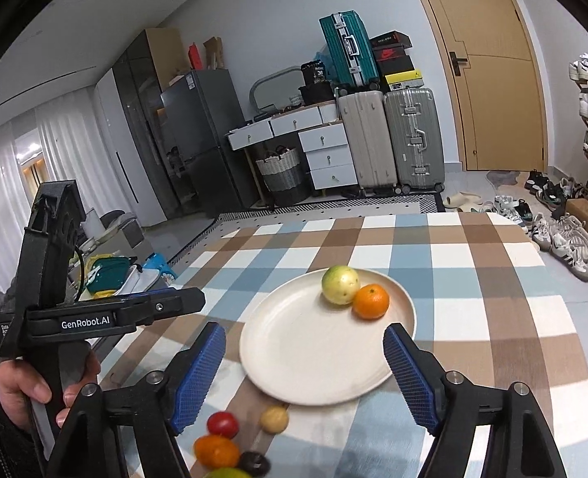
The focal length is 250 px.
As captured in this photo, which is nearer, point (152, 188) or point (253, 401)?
point (253, 401)

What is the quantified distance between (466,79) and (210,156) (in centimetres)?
245.9

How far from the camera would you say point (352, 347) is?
0.762ft

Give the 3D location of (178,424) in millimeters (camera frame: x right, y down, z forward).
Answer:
(-38, 57, 58)

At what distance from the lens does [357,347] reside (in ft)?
0.753

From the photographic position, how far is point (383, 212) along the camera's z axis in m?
1.593

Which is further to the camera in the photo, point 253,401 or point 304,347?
point 304,347

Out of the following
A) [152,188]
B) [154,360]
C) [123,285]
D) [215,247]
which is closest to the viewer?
[154,360]

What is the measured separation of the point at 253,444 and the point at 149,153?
10.302ft

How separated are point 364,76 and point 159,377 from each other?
204.5cm

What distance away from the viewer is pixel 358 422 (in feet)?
0.529

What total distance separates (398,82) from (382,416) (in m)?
2.042

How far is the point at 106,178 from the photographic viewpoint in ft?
8.900

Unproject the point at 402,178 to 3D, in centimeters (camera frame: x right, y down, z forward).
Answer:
(79.8, -46.8, 173.7)

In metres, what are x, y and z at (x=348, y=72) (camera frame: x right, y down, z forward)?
(0.393, -1.266, 1.584)

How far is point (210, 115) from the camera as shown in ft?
6.642

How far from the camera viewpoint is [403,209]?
154.6 centimetres

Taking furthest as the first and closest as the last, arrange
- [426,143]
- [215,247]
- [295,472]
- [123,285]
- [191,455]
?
[426,143] → [123,285] → [215,247] → [191,455] → [295,472]

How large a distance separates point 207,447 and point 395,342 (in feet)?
0.554

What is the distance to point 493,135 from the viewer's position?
1613 millimetres

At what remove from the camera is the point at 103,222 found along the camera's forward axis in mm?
1567

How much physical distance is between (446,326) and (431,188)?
69.75 inches

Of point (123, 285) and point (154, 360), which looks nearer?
point (154, 360)
